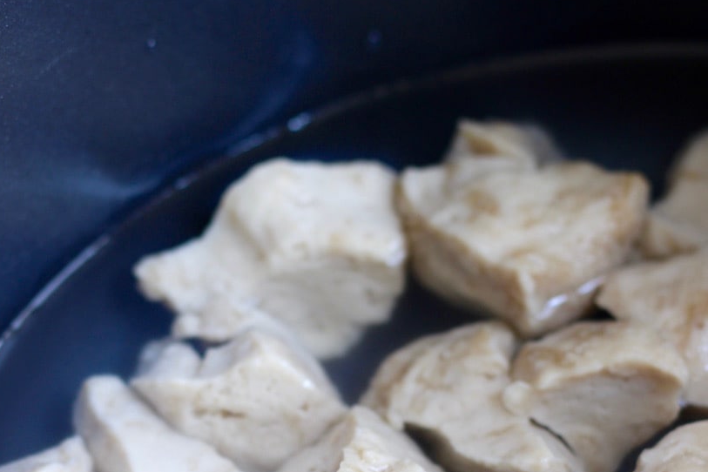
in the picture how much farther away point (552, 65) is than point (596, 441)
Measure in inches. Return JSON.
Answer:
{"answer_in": 2.2}
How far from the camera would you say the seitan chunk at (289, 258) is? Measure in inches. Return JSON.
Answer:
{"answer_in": 12.1}
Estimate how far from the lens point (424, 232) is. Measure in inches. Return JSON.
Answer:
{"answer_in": 12.3}
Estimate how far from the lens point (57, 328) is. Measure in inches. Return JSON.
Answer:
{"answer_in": 12.3}
